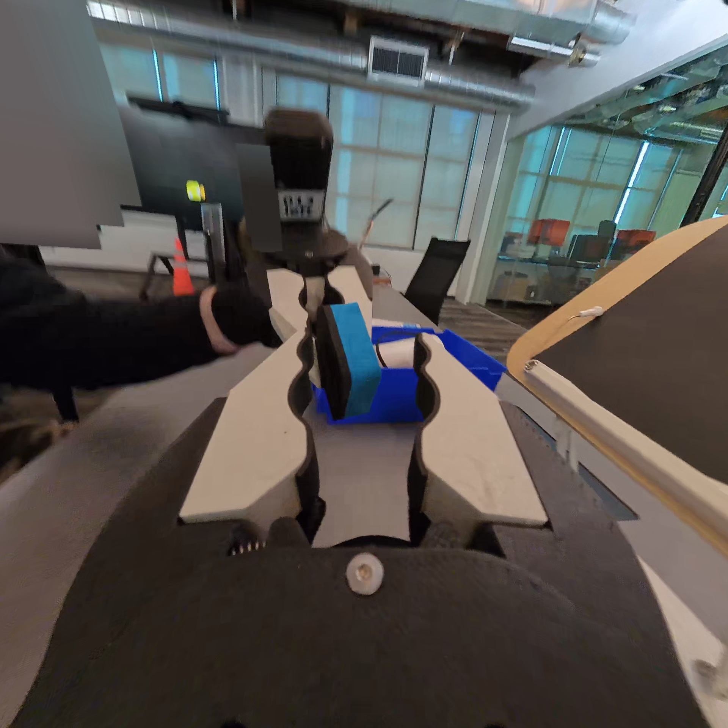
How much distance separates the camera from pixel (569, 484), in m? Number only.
0.068

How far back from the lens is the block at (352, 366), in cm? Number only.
14.3

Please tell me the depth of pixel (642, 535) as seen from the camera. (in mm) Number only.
337

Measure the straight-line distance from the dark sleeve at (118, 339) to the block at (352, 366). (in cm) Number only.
30.2

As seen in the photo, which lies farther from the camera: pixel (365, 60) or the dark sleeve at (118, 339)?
pixel (365, 60)

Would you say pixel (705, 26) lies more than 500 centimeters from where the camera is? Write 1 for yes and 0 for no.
0

